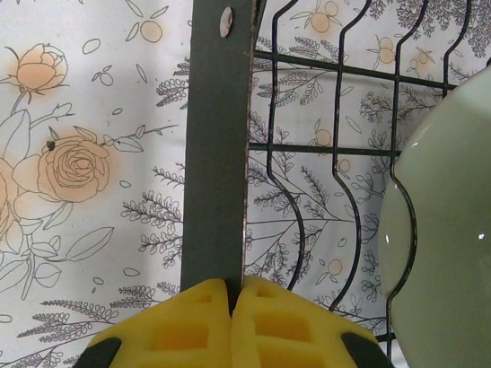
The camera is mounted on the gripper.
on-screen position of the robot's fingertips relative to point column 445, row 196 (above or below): below
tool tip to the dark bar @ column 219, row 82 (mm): 61
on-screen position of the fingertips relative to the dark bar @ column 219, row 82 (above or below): below
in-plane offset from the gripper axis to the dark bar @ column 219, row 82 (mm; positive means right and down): (-3, -49)
